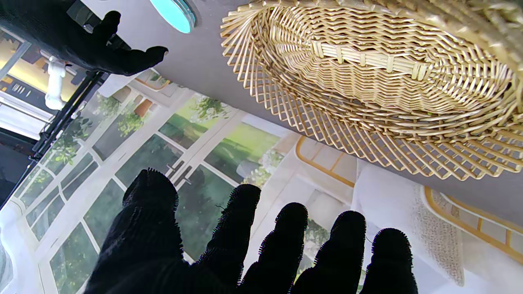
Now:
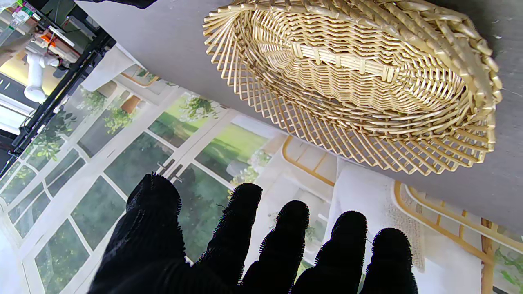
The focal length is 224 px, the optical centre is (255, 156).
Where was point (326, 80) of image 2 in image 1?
[348, 80]
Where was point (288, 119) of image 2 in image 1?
[306, 122]
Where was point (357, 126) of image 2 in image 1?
[381, 128]
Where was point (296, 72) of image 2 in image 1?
[316, 72]
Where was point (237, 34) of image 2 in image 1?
[254, 35]
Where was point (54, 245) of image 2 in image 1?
[68, 248]
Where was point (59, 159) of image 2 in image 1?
[75, 163]
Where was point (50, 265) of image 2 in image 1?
[64, 269]
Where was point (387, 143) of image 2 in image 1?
[416, 145]
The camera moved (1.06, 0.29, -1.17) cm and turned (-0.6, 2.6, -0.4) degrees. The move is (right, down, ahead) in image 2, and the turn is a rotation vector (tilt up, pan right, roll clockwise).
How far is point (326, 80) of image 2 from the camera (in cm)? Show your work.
In image 1: (348, 80)
Lens distortion: small
Corrected for the turn = (348, 80) rotated by (0.6, -2.6, 0.4) degrees = (337, 79)
Shift in x = 337 - 326 = 11 px
Pixels from centre = 337 - 255 = 82 px
Depth = (focal length * move right - pixels from centre * move ahead) / shift = (224 * 1.06 - 82 * (-1.17)) / 11 = (237.44 - (-95.94)) / 11 = 333.38 / 11 = 30.3 cm
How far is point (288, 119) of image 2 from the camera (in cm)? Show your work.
In image 1: (306, 122)
Lens distortion: small
Corrected for the turn = (306, 122) rotated by (0.6, -2.6, 0.4) degrees = (296, 120)
Shift in x = 296 - 288 = 8 px, too small to triangulate
Estimated depth ~ 36.5 cm
